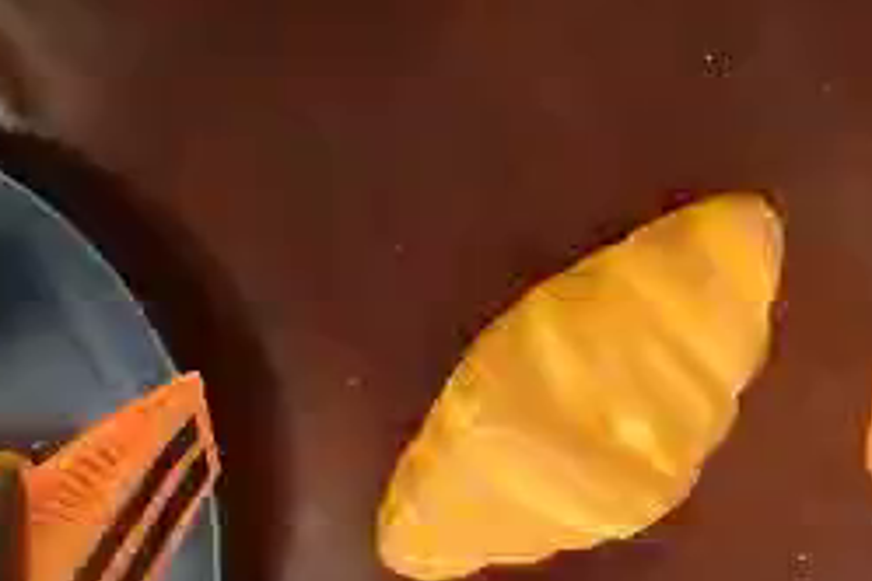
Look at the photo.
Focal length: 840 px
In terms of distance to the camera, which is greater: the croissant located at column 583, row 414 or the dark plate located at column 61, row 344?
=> the dark plate
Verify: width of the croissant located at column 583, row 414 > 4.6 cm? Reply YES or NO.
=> YES
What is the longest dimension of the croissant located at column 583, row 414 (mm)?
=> 116 mm
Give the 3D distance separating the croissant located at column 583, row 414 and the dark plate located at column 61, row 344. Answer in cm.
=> 17.3 cm
